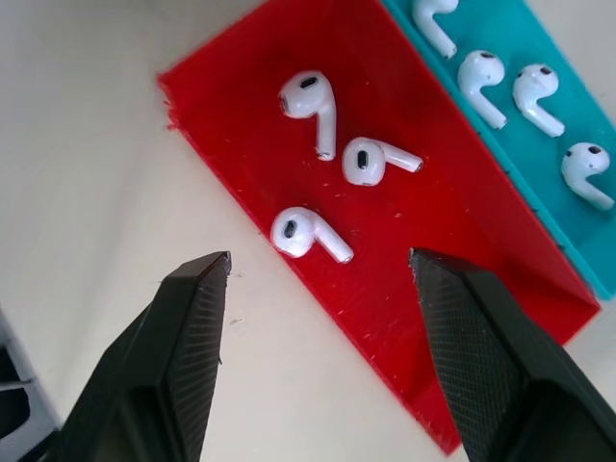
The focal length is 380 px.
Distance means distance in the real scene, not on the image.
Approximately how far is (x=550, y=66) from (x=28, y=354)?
0.244 m

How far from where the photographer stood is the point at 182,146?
0.486 feet

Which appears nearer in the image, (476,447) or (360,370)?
(476,447)

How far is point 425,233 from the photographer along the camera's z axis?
16.1 centimetres

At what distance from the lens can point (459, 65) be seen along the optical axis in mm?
162

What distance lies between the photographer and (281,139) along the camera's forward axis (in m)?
0.152

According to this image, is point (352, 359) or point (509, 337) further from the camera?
point (352, 359)

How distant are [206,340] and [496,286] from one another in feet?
0.191

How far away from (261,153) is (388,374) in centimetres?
10.3

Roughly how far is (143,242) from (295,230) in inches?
2.32

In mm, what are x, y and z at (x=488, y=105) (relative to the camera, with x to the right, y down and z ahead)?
(78, -54, 161)

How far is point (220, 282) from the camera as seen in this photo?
9.5cm

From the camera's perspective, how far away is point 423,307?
0.311 feet

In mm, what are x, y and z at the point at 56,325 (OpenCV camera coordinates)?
(-93, 35, 141)

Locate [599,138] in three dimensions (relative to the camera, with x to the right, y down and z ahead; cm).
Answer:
(13.5, -4.3, 17.3)

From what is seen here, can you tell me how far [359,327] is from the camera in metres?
0.155

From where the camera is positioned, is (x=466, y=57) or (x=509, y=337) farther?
(x=466, y=57)

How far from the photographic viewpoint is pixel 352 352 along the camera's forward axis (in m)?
0.157

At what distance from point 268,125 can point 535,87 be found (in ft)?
0.378

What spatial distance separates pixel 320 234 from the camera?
0.487 feet

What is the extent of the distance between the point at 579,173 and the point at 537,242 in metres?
0.050
